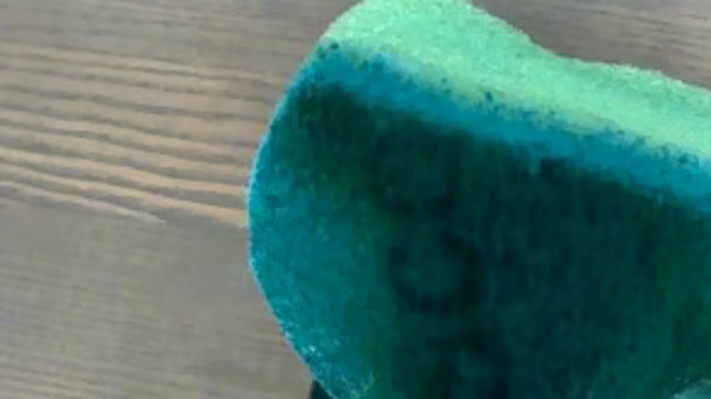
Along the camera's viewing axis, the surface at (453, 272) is 2.8 inches out.
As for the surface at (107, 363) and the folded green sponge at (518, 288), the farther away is the surface at (107, 363).
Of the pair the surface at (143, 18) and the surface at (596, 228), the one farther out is the surface at (143, 18).
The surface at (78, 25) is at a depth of 16.1 inches.
